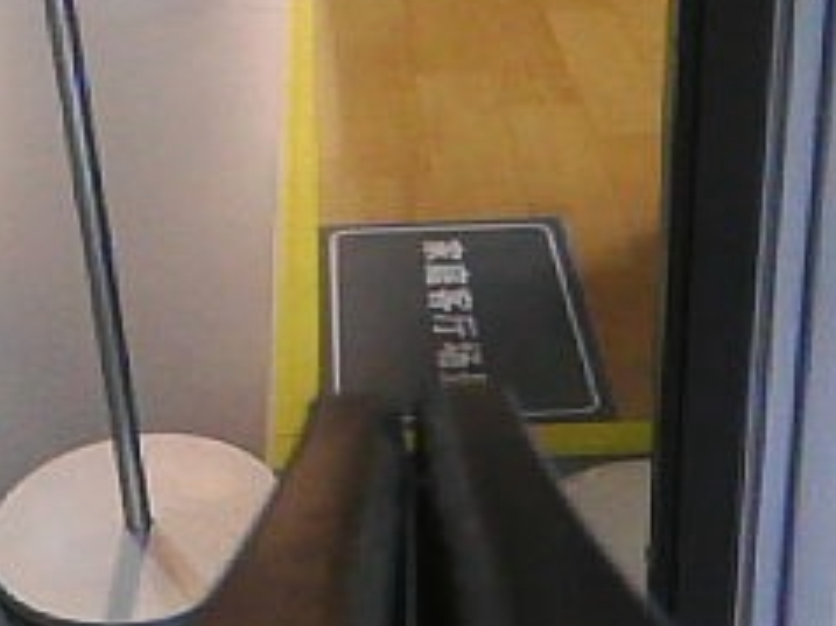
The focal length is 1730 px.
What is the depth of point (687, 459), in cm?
78.1
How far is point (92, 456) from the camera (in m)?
1.651
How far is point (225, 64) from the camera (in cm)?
264.9
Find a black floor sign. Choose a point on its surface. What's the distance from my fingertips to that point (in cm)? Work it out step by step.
Where the fingertips would meet: pixel (407, 502), depth ≈ 12.0 cm
Black floor sign: pixel (431, 302), depth ≈ 197.2 cm
Ahead = object depth - fingertip depth = 197.2 - 12.0 = 185.2 cm
Right of the fingertips ≈ 3.2 cm
Down from the fingertips ≈ 23.5 cm
Distance = sqrt(ahead^2 + right^2 + down^2) = sqrt(185.2^2 + 3.2^2 + 23.5^2) = 186.7 cm
